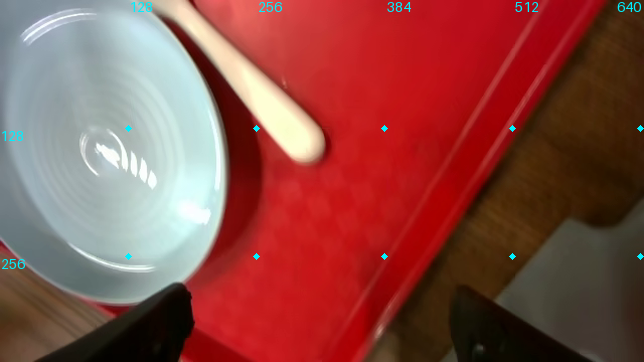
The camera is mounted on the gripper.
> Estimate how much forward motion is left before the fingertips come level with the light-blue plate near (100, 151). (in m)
Approx. 0.119 meters.
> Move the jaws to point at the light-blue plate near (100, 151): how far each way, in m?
It needs 0.137 meters to the left and 0.003 meters up.
